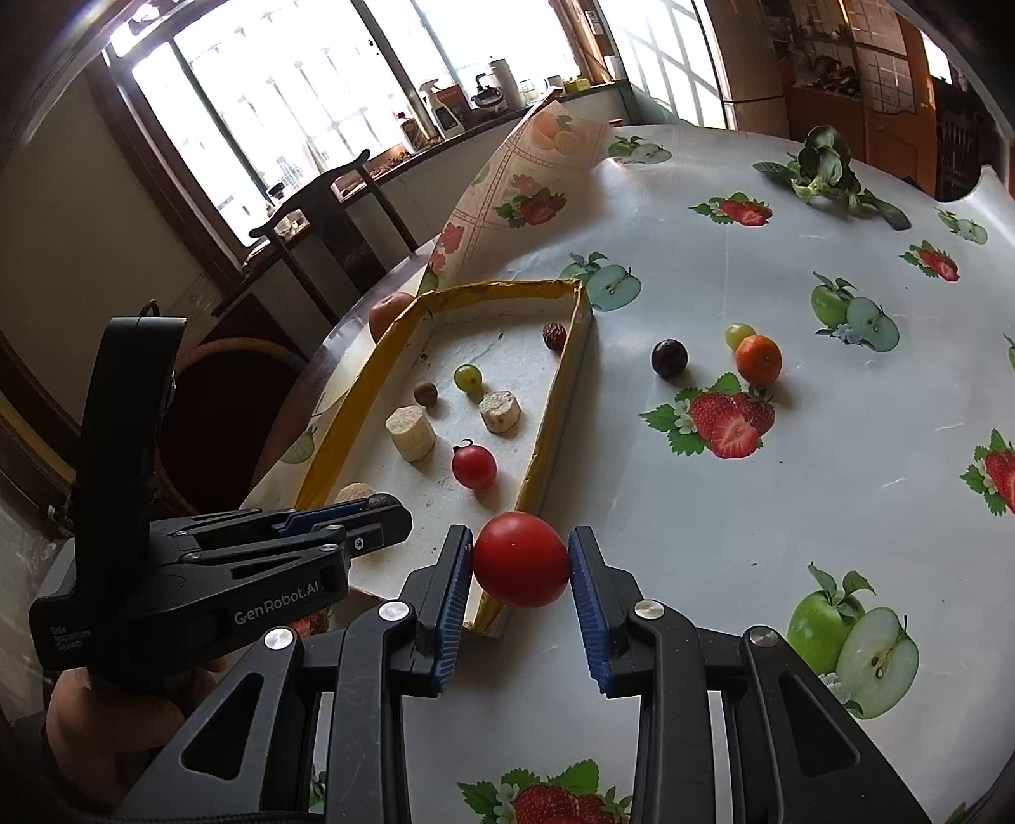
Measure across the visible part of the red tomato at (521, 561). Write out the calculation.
Actual span ≈ 3.1 cm
Edges: (521, 511), (521, 608)
Span in the image = 608 − 511 = 97 px
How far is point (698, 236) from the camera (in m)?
0.328
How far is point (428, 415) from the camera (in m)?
0.345
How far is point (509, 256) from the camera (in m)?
0.438
